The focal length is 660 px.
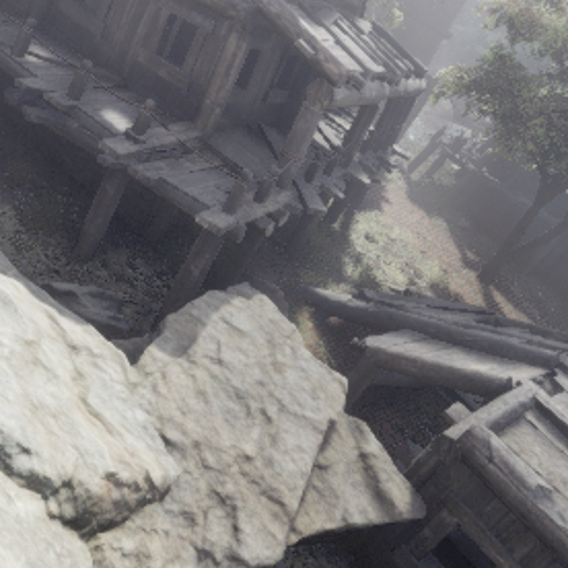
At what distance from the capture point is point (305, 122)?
12.5m

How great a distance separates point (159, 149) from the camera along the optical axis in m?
11.8

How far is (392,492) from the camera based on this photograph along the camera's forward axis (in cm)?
959

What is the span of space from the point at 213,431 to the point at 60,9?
10.3 metres

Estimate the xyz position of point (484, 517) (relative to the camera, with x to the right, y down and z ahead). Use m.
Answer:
(2.56, 3.07, 9.78)

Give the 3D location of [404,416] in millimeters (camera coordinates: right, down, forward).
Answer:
(2418, 2769, 15136)

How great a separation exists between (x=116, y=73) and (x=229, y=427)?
27.8 ft

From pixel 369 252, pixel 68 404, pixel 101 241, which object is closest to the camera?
pixel 68 404

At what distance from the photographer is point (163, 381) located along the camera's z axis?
837 centimetres

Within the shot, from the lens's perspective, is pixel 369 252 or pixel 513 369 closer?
pixel 513 369

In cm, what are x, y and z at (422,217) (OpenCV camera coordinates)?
(571, -303, 2974)

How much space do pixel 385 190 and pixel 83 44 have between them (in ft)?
60.3

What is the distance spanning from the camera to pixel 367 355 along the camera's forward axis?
1306 centimetres

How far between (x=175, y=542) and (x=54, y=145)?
1043 centimetres

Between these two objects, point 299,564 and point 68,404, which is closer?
point 68,404

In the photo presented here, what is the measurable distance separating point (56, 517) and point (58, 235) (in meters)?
7.60

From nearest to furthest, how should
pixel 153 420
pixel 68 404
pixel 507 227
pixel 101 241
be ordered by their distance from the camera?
pixel 68 404 < pixel 153 420 < pixel 101 241 < pixel 507 227

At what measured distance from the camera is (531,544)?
31.0 ft

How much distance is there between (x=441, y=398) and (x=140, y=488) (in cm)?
1124

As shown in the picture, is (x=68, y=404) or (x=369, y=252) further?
(x=369, y=252)

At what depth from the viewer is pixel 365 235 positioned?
23400mm

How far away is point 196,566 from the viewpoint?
22.6 ft

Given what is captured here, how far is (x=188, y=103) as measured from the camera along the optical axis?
519 inches
